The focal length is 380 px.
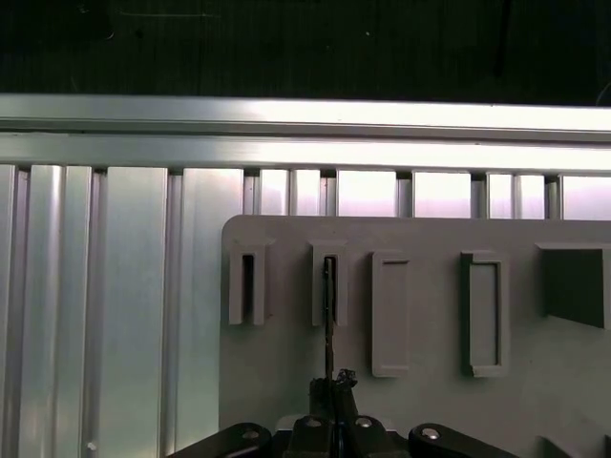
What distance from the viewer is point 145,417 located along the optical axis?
0.190 meters

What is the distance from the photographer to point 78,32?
1.019 metres

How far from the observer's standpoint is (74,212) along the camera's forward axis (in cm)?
19.4

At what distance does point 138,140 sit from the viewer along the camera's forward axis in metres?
0.195

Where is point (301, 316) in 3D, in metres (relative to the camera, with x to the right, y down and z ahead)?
(-0.001, 0.041, 0.187)

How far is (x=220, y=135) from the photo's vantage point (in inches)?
7.77

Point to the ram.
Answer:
[328, 311]

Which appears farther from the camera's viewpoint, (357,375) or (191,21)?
(191,21)

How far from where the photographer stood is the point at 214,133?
19.7 centimetres

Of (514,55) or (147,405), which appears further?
(514,55)

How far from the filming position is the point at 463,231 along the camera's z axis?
190 mm

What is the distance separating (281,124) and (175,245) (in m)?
0.083

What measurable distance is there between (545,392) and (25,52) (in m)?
1.343

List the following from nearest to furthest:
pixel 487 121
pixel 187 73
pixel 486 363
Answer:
pixel 486 363 → pixel 487 121 → pixel 187 73

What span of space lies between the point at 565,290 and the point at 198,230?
0.586 feet

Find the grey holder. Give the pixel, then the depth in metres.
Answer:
[430,315], 0.188 metres

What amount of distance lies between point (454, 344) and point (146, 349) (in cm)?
15.5

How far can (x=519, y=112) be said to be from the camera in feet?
0.653

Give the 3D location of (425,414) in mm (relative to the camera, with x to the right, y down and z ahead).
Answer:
(60, 89, 186)
